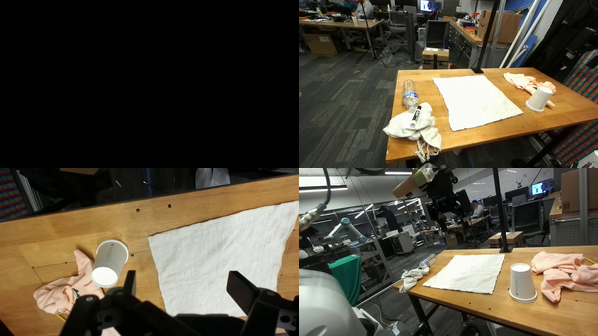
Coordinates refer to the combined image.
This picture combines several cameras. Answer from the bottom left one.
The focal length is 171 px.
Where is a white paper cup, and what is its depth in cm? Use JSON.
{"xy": [109, 261], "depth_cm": 39.7}
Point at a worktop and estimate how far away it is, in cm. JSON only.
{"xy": [138, 226], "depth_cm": 45.6}
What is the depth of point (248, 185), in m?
0.405
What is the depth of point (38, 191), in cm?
130.3
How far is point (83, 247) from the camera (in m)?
0.487
